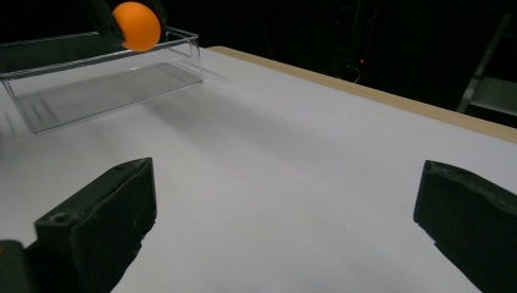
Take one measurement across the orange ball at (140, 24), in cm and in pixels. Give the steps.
True size ≈ 3.2 cm
Edge pixels: (122, 30), (158, 19)
Size in pixels = √((158 - 122)² + (30 - 19)²) = 38 px
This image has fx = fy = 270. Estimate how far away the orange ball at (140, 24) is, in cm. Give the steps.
Depth = focal length · true size / size in pixels = 270 · 3.2 / 38 = 22.7 cm
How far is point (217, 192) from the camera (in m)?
0.243
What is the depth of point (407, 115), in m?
0.356
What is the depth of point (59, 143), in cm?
31.5
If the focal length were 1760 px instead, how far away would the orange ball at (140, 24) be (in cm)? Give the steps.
Depth = focal length · true size / size in pixels = 1760 · 3.2 / 38 = 148.2 cm
